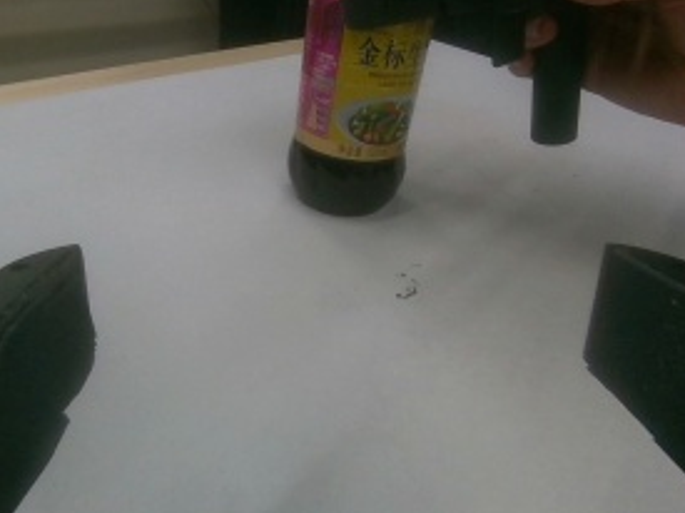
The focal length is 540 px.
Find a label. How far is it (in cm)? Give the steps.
Position in the image: (362, 63)
Edge pixels: (305, 46), (421, 62)
Apparent size = √((421 − 305)² + (62 − 46)²) = 117 px
Physical size ≈ 5.5 cm
Depth = focal length × physical size ÷ apparent size = 540 × 5.5 ÷ 117 = 25.4 cm
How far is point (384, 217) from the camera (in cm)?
30.1
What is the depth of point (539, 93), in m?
0.271
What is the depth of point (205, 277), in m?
0.243
